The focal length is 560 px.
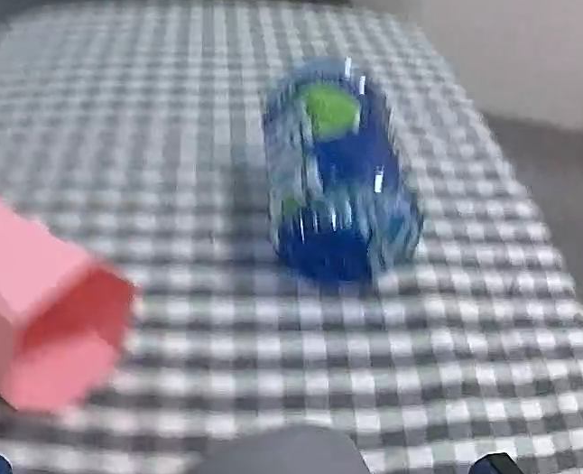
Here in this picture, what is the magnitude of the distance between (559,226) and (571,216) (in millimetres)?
71

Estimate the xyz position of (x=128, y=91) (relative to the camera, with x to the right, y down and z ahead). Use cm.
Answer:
(-11.2, -10.4, 37.1)

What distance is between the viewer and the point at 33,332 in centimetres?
22.4

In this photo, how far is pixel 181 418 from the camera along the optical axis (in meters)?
0.210

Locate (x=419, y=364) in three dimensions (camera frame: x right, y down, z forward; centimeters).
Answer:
(5.8, 5.6, 23.9)

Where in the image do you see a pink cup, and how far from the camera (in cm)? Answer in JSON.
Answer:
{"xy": [23, 302], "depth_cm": 16.7}

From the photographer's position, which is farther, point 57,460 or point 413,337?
point 413,337

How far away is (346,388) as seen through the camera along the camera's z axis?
0.750 ft

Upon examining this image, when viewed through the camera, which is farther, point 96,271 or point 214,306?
point 214,306

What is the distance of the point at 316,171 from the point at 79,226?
130 millimetres

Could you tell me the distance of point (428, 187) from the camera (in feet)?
1.076

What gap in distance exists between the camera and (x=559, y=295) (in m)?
0.279

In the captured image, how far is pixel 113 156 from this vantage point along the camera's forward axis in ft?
1.049

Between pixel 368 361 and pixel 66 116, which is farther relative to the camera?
pixel 66 116

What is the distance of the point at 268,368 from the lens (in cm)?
23.1

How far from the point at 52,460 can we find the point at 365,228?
0.159 metres

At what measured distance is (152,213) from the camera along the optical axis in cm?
28.8

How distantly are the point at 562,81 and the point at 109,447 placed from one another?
1.505 m

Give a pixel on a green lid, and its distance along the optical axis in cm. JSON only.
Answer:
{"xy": [330, 111], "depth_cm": 25.6}

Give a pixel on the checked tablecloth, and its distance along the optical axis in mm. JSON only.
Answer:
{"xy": [167, 131], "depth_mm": 342}
